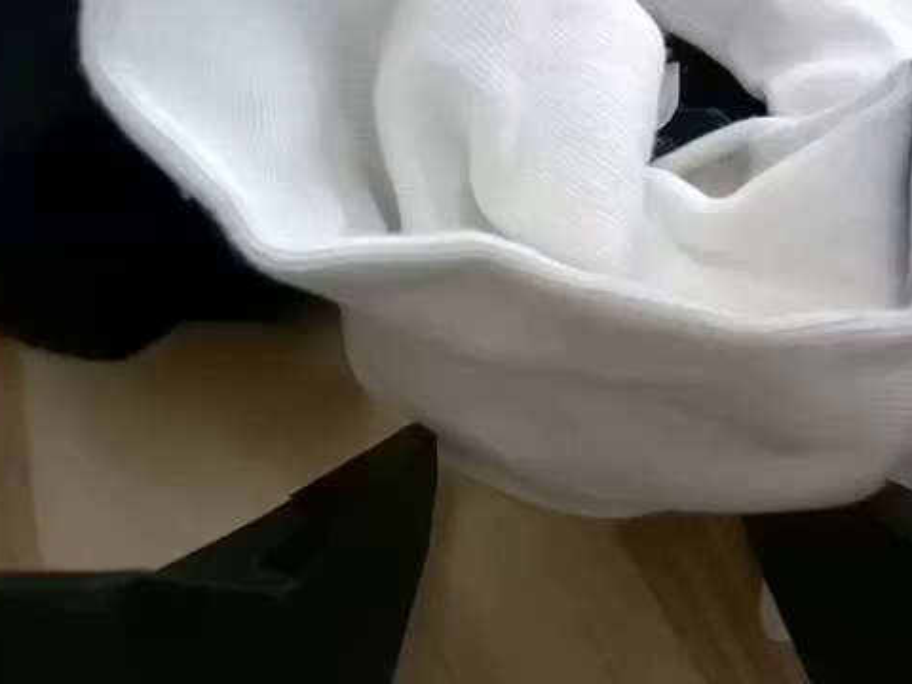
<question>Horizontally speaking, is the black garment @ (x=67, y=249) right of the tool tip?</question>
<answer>No</answer>
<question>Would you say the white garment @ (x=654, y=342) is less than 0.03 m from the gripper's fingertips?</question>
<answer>No</answer>
